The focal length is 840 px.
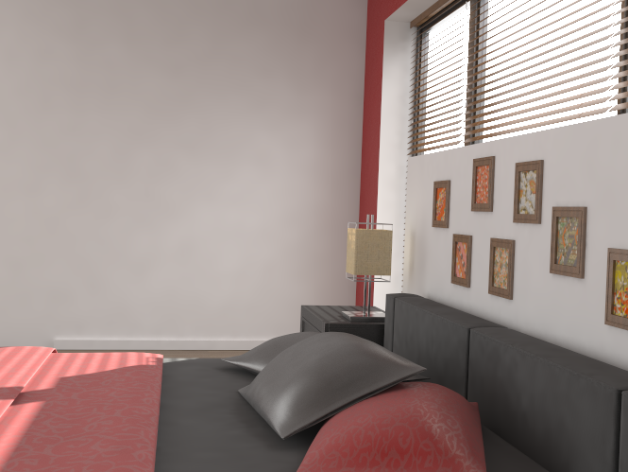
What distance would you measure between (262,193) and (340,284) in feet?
2.62

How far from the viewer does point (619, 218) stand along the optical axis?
2.12 meters

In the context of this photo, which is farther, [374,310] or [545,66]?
[374,310]

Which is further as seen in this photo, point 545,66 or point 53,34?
point 53,34

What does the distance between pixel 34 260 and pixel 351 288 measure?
2008 mm

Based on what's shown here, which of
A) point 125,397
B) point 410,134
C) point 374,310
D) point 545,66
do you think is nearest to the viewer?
point 125,397

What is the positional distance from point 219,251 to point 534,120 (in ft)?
8.52

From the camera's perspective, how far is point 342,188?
5582 mm

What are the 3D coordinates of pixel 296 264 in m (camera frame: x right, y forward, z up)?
(-0.12, 5.55, -0.19)

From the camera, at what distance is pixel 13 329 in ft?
17.3

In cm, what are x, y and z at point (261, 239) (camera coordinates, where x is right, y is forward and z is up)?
(-34, 551, -2)

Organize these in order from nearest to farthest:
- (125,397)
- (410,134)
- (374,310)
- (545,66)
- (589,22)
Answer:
(125,397)
(589,22)
(545,66)
(374,310)
(410,134)

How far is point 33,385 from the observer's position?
2700 millimetres

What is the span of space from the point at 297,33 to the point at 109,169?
58.9 inches

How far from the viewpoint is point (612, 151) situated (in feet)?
7.08

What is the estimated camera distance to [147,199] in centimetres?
538

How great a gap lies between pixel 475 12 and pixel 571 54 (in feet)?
3.52

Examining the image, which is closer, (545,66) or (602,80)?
(602,80)

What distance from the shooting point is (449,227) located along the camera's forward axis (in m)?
3.44

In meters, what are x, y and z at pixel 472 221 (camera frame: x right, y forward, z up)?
(0.61, 3.18, 0.05)

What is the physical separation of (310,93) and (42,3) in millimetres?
1736

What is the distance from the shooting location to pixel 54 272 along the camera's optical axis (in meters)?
5.30

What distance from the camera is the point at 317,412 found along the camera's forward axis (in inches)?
85.8
